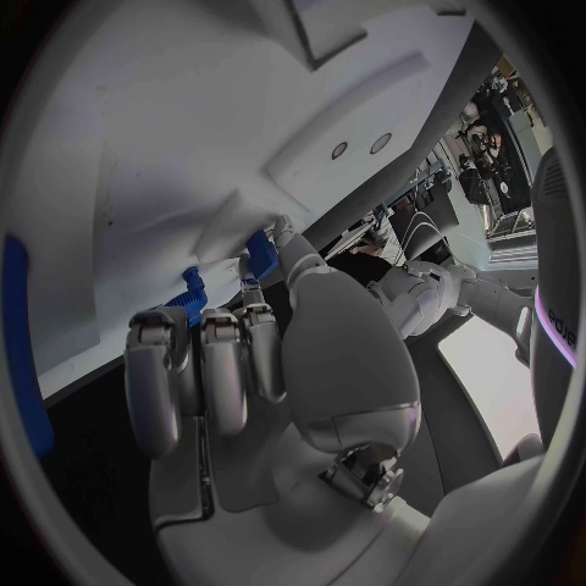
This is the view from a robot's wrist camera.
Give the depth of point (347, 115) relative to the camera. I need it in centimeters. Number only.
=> 5.8
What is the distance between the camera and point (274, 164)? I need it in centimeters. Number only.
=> 7.5
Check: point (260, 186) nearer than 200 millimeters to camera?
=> Yes.
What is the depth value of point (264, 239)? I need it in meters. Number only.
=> 0.117
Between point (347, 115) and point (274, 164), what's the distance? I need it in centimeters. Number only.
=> 4.2
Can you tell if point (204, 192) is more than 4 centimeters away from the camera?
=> Yes.
